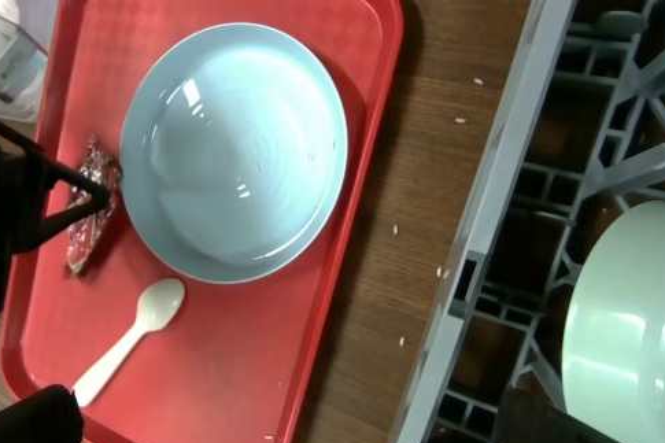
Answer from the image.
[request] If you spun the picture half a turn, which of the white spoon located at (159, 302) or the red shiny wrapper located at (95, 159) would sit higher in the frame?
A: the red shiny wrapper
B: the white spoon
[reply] B: the white spoon
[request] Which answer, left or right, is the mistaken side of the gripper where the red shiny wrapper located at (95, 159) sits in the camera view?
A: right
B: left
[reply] A: right
